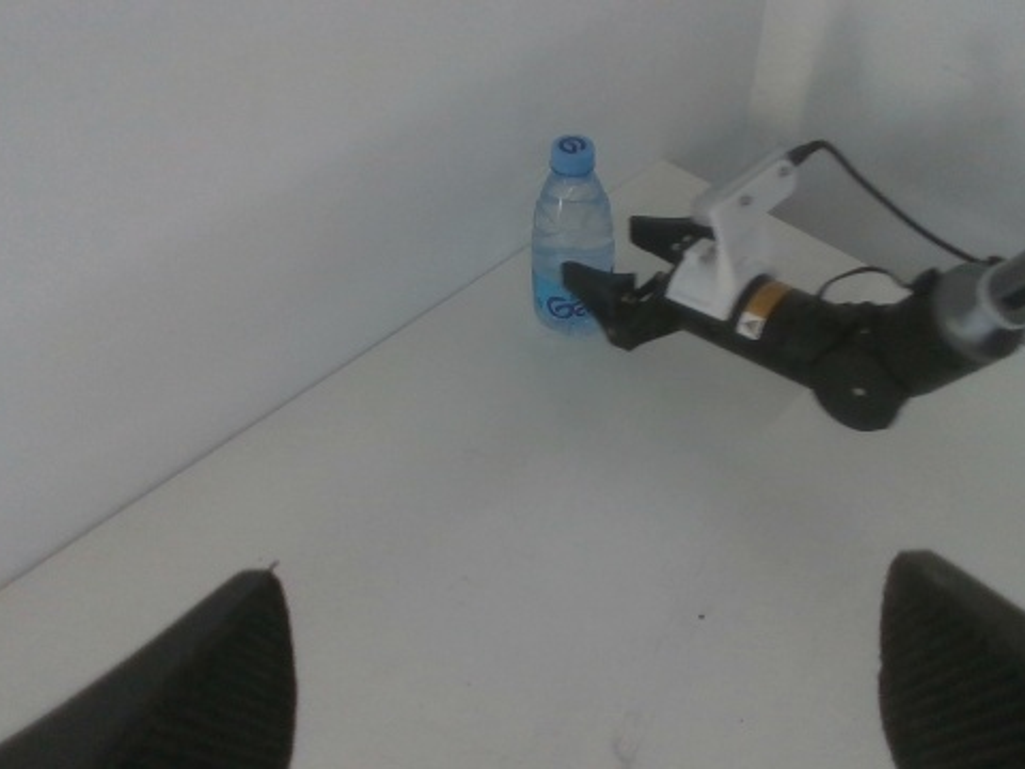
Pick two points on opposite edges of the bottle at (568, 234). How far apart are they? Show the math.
Real span ≈ 6.0 cm
Edge pixels: (532, 234), (611, 234)
Span in the image = 611 - 532 = 79 px
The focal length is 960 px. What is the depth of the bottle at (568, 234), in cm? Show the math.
Distance = focal length * real span / span in the image = 960 * 6.0 / 79 = 72.9 cm
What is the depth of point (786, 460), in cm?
70.4
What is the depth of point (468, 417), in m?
0.740
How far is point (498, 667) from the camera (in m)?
0.602
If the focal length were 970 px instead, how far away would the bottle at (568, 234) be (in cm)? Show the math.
Distance = focal length * real span / span in the image = 970 * 6.0 / 79 = 73.7 cm
